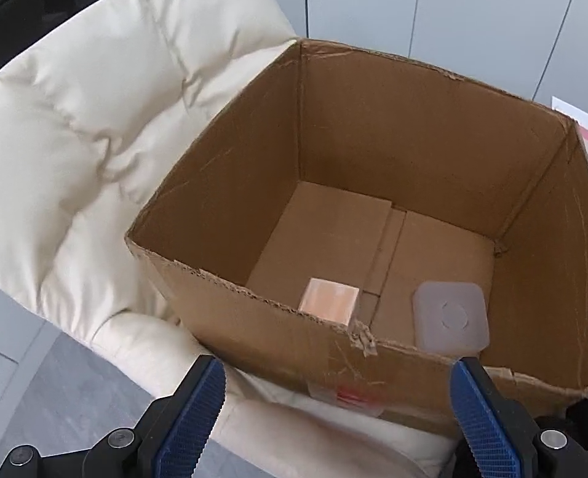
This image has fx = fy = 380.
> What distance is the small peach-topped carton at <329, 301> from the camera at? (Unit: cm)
36.5 cm.
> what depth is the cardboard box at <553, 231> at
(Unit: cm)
29.4 cm.
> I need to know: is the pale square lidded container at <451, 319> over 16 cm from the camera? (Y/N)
Y.
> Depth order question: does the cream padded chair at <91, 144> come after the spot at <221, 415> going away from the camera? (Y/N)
Y.
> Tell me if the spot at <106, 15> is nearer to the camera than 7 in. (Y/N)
N.
